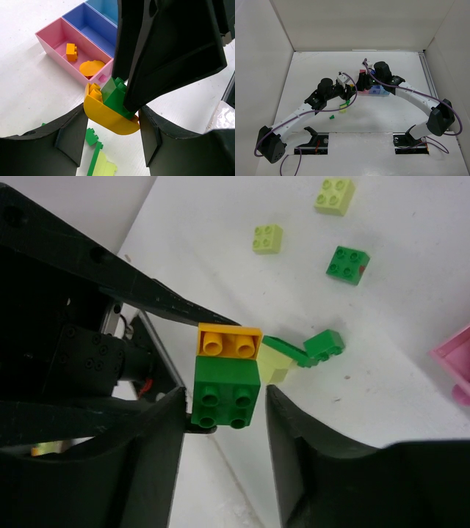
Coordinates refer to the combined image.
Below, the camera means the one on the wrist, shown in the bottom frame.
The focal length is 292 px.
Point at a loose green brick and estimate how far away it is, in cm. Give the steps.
Location: (346, 264)
Endpoints: (341, 280), (354, 249)
Size in pixels = √((354 − 341)² + (280 − 249)²) = 34 px
Real size ≈ 3.3 cm
Depth = focal length × real size ÷ size in pixels = 292 × 3.3 ÷ 34 = 28.3 cm
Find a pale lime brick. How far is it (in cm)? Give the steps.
Location: (268, 237)
Endpoints: (266, 253), (269, 224)
Size in pixels = √((269 − 266)² + (253 − 224)²) = 29 px
Real size ≈ 3.5 cm
Depth = focal length × real size ÷ size in pixels = 292 × 3.5 ÷ 29 = 35.2 cm
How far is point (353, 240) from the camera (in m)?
0.32
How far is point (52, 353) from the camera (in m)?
0.15
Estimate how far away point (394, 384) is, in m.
0.28
